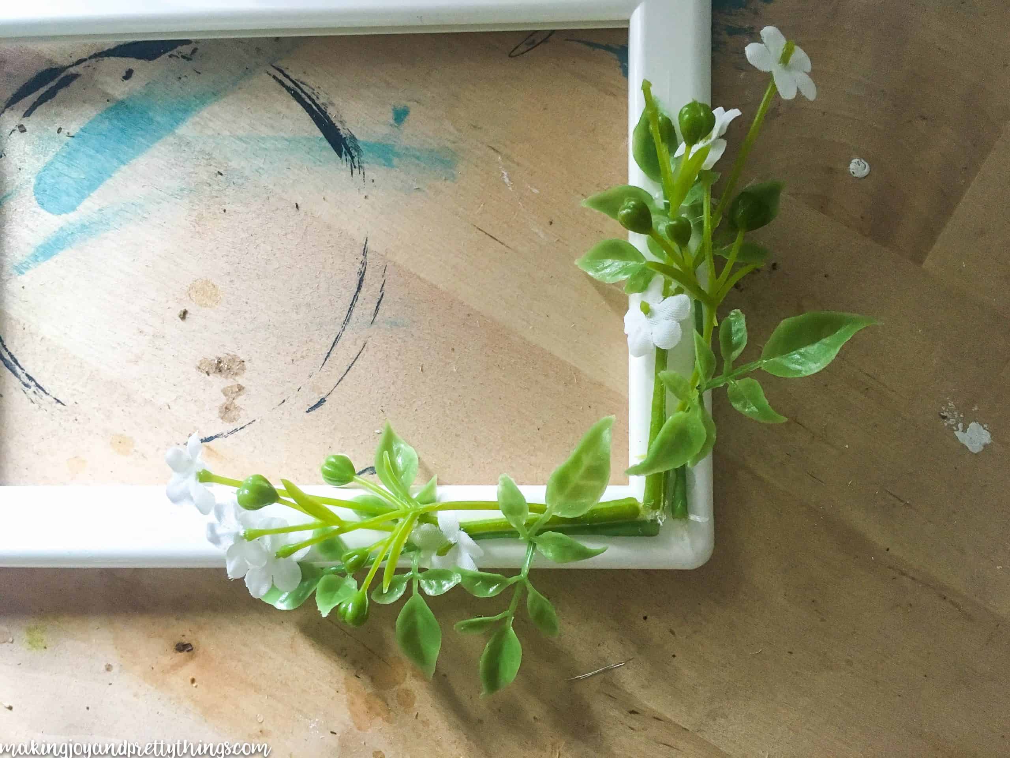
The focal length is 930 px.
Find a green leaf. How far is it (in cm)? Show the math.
Location: (809, 342)
Edge pixels: (762, 365), (873, 318)
Size in pixels = √((873 − 762)² + (365 − 318)²) = 121 px
Physical size ≈ 3.2 cm
Distance = focal length × physical size / size in pixels = 930 × 3.2 / 121 = 24.6 cm
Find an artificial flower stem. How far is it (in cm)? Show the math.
Location: (745, 151)
Edge pixels: (715, 226), (774, 79)
Size in pixels = √((774 − 715)² + (226 − 79)²) = 158 px
Physical size ≈ 4.3 cm
Distance = focal length × physical size / size in pixels = 930 × 4.3 / 158 = 25.3 cm
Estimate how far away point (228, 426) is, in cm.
28.7
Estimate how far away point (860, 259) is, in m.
0.279
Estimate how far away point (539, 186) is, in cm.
28.5
